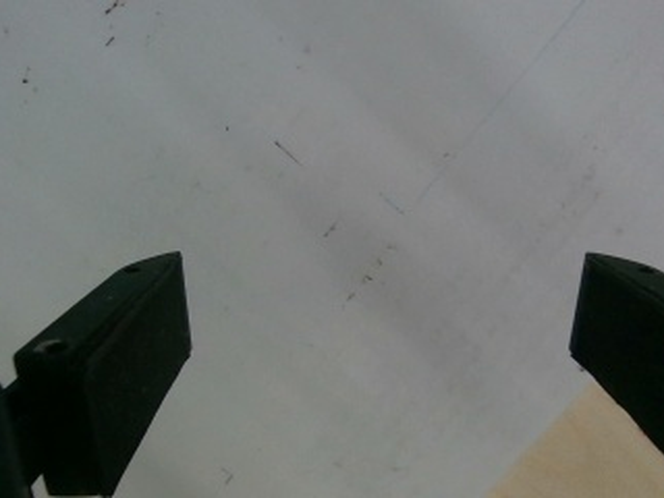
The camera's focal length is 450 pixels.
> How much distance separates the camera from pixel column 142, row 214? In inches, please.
8.0 inches
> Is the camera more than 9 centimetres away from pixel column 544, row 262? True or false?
true
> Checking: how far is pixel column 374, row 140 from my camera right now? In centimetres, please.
20.0 centimetres
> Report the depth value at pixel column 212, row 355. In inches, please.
8.3 inches
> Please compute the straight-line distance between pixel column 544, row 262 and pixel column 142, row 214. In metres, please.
0.184 metres
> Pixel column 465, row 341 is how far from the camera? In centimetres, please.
21.0 centimetres
